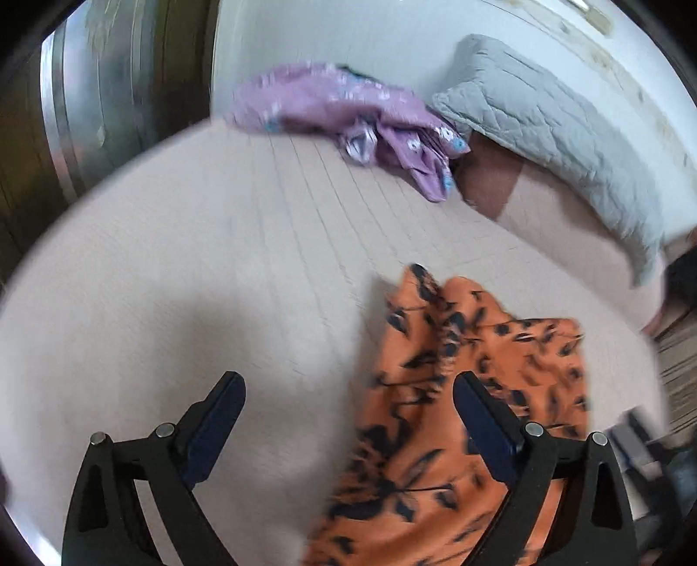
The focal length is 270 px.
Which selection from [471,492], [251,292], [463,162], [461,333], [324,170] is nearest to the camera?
[471,492]

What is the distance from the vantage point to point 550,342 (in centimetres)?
19.8

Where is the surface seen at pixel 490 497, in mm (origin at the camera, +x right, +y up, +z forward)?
(82, -114, 105)

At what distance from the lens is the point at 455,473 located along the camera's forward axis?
113 mm

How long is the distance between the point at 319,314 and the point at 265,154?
0.285 meters

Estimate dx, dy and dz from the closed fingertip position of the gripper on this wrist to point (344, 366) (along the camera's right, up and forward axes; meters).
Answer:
(-0.002, -0.015, 0.063)

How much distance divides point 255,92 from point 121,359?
1.728 ft

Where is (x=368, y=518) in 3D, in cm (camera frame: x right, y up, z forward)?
(1.0, -10.9, 10.0)

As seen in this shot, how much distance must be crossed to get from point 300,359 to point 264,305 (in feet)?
0.175

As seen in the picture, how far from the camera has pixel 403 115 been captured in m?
0.300

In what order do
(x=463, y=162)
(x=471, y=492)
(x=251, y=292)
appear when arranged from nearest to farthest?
(x=471, y=492)
(x=251, y=292)
(x=463, y=162)

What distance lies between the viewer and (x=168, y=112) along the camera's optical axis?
541 mm

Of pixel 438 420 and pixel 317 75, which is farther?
pixel 317 75

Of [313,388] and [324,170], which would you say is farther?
[324,170]

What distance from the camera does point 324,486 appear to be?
13.9 cm

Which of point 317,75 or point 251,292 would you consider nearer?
point 251,292

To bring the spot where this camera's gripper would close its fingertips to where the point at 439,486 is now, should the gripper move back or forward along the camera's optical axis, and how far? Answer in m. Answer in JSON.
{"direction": "back", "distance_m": 0.021}

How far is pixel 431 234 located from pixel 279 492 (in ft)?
1.035

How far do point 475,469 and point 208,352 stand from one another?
0.190 metres

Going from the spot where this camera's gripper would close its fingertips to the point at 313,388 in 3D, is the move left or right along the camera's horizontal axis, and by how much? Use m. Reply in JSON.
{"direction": "left", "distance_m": 0.023}

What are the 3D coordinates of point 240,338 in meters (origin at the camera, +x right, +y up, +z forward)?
(-0.079, -0.030, 0.186)

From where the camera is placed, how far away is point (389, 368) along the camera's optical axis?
0.526 feet

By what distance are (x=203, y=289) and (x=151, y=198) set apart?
0.181 m

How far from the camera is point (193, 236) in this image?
23.3 cm

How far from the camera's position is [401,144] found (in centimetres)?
32.6

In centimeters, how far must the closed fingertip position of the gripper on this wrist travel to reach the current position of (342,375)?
6.2

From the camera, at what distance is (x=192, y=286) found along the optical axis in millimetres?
201
